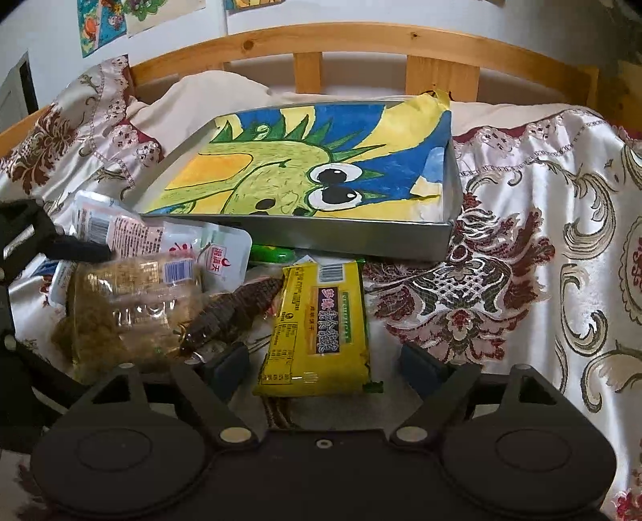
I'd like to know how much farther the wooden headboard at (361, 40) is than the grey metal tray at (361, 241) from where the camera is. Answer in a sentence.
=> The wooden headboard at (361, 40) is farther from the camera than the grey metal tray at (361, 241) by 15.3 centimeters.
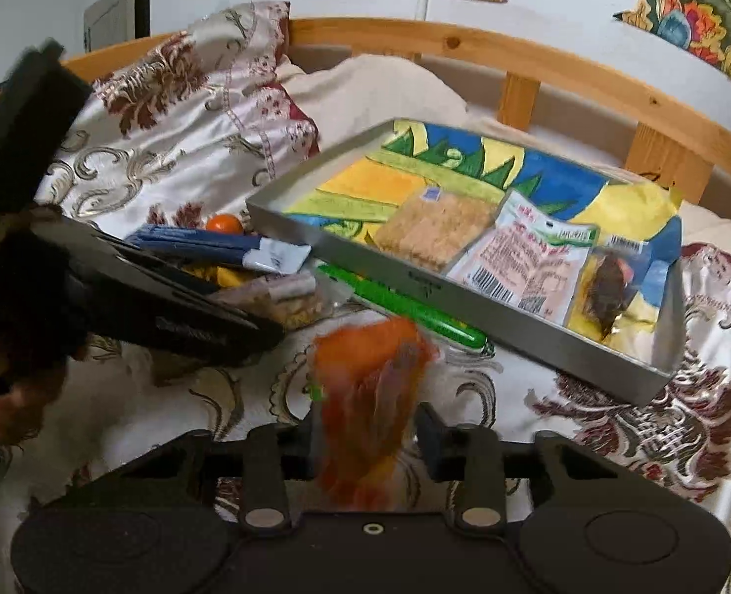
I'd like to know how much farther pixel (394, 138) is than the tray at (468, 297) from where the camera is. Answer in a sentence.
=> Pixel (394, 138) is farther from the camera than the tray at (468, 297) by 22.7 centimeters.
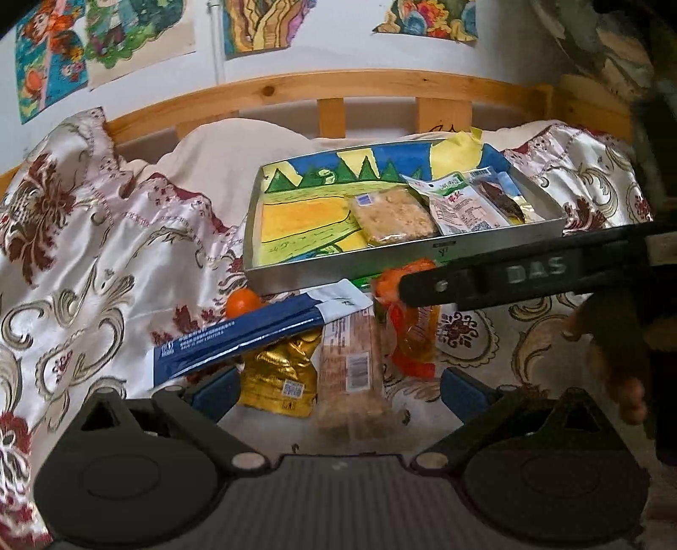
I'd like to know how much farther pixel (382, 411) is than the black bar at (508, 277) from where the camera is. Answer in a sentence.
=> Pixel (382, 411) is farther from the camera than the black bar at (508, 277) by 5.5 centimeters.
